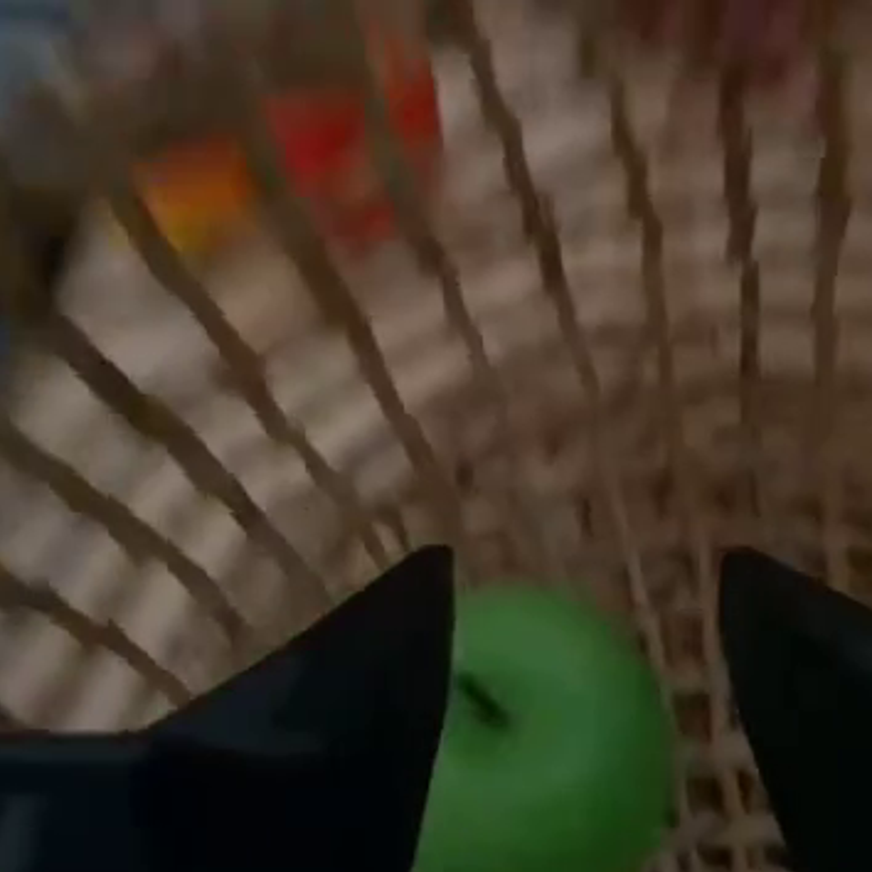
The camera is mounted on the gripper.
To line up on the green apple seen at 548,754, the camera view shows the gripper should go down.
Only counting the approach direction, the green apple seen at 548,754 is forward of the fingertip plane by 0.049 metres.
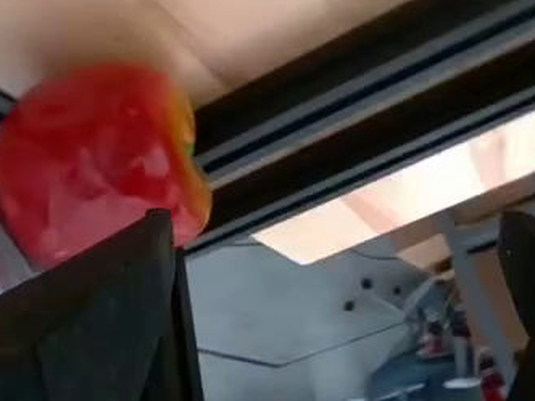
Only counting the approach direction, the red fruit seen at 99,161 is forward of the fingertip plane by 0.032 metres.
